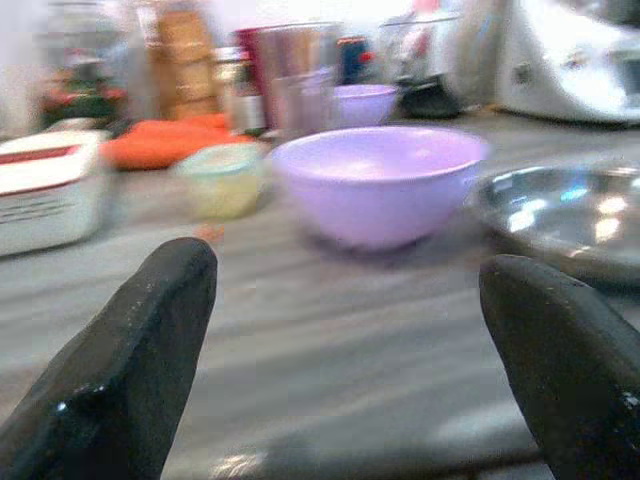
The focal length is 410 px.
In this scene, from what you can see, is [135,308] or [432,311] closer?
[135,308]

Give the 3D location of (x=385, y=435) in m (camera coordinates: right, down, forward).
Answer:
(0.024, 0.076, 0.157)

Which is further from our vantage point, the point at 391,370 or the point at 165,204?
the point at 165,204

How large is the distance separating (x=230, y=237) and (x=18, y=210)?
0.156 m

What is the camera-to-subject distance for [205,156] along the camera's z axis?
36.1cm

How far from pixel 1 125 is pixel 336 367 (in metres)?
0.816

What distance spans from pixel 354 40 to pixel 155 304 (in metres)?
0.715

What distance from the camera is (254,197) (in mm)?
359

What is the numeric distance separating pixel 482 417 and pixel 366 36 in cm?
68.7

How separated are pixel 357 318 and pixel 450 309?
0.161 feet

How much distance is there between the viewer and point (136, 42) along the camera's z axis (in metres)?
0.640

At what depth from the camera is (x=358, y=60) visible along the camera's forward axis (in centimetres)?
68.9

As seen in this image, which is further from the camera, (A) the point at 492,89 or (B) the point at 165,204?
(A) the point at 492,89

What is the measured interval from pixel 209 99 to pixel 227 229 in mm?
411

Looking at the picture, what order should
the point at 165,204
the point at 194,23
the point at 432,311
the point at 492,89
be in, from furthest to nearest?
the point at 492,89 > the point at 194,23 > the point at 165,204 > the point at 432,311

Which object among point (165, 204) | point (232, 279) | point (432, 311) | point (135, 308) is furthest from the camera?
point (165, 204)

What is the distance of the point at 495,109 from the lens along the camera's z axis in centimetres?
69.8

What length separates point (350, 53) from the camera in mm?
691

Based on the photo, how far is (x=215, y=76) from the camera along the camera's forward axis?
649 millimetres

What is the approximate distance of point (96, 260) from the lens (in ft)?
0.948

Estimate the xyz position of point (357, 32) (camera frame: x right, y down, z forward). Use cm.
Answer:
(5.9, -36.1, 70.6)

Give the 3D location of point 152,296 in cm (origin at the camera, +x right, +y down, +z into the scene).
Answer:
(-3.0, 1.0, 7.0)

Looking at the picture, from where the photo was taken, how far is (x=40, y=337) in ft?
0.702
